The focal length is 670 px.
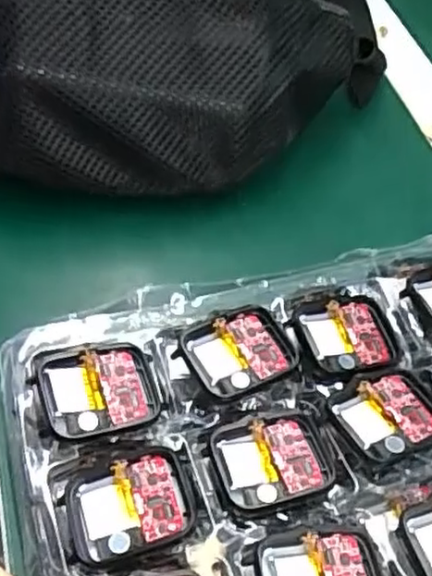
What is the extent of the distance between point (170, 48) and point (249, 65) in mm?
43

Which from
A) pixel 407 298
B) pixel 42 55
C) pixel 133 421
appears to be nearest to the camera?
pixel 133 421

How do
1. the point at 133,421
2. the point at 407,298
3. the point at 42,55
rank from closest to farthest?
the point at 133,421, the point at 407,298, the point at 42,55

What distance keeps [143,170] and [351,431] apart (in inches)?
7.62

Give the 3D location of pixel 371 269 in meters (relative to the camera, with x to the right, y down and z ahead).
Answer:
(0.073, -0.008, 0.319)

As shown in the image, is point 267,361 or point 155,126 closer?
point 267,361

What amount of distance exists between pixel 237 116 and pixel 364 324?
0.145 metres

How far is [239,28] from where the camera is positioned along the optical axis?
1.245 ft

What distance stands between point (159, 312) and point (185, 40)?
0.526 feet

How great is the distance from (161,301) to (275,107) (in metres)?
0.155

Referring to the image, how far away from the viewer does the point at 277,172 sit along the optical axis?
40.8cm

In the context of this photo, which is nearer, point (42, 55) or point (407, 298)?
point (407, 298)

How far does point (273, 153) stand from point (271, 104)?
0.028m

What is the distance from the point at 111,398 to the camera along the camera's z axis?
0.843ft

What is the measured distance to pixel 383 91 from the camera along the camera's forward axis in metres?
0.484

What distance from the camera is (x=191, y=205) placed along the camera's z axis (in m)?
0.389

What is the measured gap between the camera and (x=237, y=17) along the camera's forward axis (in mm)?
381

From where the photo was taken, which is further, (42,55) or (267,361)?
(42,55)

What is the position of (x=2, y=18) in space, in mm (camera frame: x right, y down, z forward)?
(-106, -132, 354)

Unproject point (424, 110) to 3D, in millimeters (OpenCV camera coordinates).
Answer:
(144, -120, 481)

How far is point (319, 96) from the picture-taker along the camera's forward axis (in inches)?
16.28

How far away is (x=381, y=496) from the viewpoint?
24.8cm

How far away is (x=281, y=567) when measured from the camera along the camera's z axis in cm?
21.7
